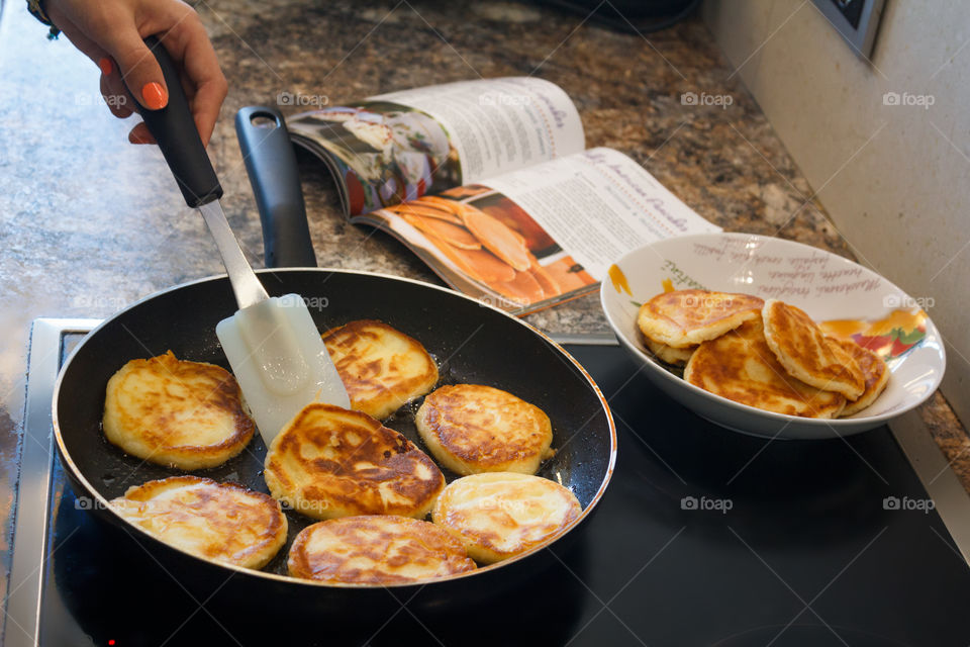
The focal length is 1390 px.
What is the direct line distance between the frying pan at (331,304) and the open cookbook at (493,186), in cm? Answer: about 19.3 centimetres
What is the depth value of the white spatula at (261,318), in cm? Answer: about 68.5 centimetres
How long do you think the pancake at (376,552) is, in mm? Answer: about 81 millimetres
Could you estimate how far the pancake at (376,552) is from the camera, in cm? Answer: about 61.4 centimetres
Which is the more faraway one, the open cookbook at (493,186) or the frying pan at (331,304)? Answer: the open cookbook
